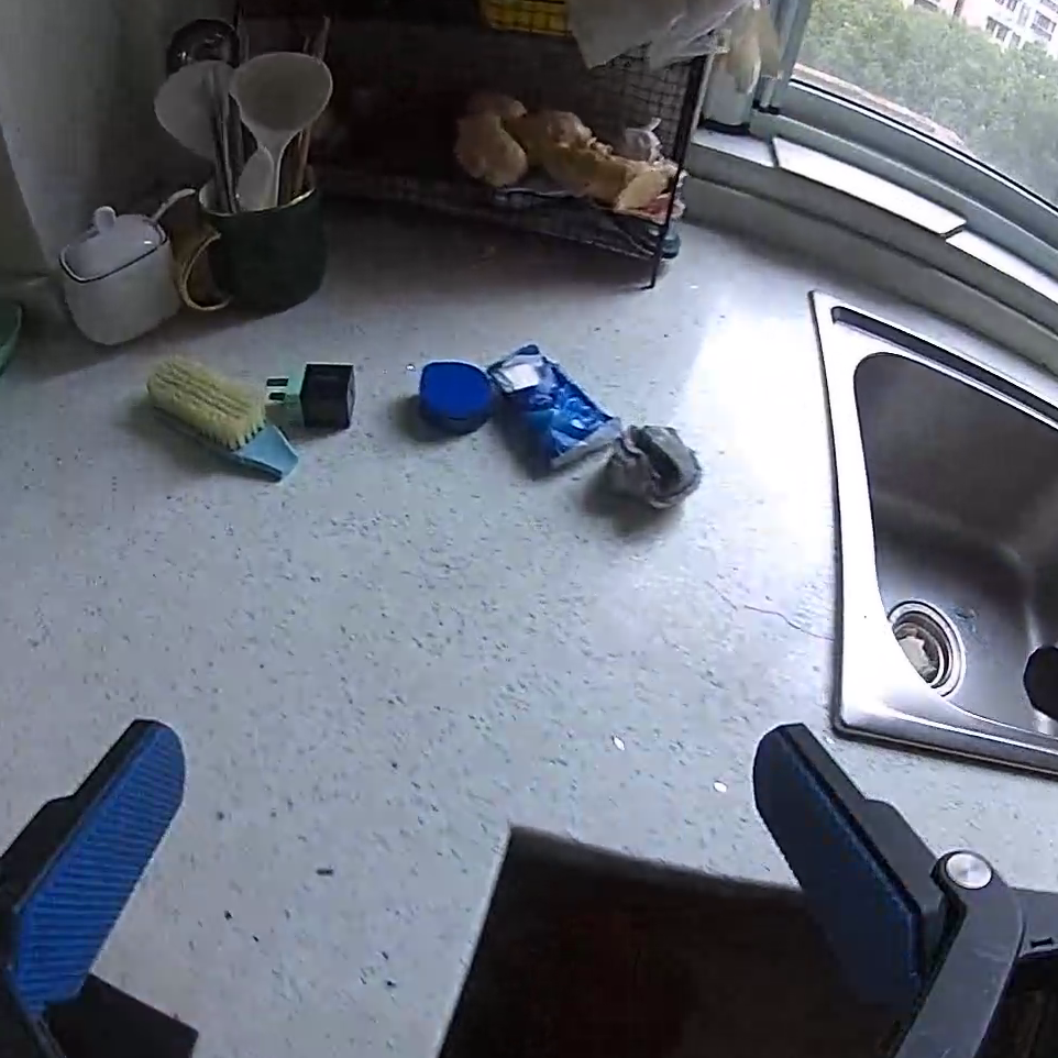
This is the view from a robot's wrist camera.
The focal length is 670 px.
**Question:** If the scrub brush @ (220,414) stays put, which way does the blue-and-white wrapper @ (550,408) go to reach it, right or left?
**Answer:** left

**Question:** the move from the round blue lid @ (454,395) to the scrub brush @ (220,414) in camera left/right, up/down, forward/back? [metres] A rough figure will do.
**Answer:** left by 0.12, down by 0.01, back by 0.02

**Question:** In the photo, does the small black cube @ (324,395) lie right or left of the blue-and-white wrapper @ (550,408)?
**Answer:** left

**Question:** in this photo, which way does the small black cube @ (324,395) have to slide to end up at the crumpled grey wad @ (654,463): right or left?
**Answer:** right

